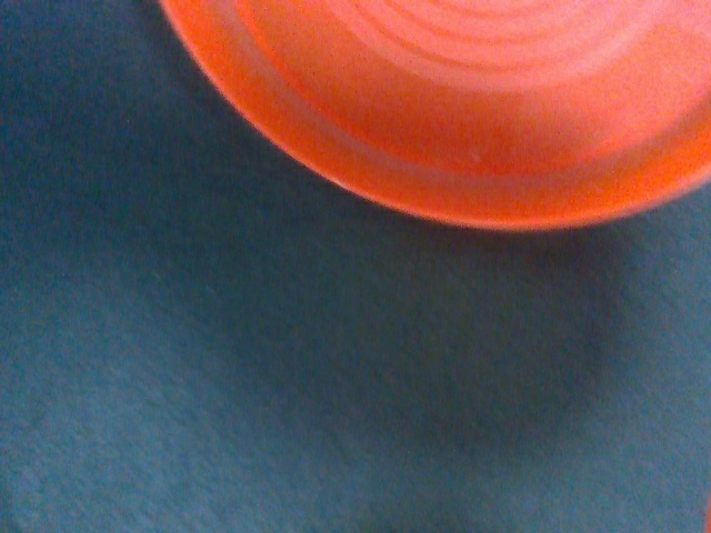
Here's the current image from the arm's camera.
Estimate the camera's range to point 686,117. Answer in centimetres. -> 17.7cm
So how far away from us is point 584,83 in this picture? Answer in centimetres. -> 18.0cm
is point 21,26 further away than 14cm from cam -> Yes
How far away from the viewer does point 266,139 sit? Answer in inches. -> 7.3in
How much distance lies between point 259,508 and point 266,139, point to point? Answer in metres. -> 0.101m
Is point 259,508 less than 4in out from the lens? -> No
